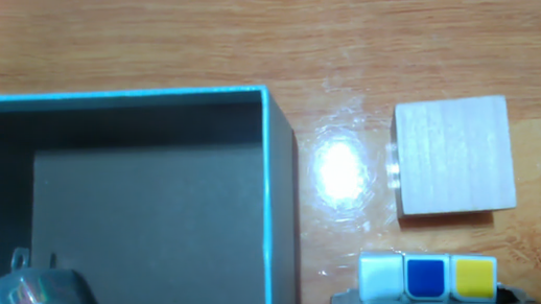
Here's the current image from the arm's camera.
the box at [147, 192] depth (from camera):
26 cm
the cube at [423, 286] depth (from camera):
17 cm
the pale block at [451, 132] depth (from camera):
21 cm
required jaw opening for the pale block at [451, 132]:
5 cm
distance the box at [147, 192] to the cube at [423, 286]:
16 cm
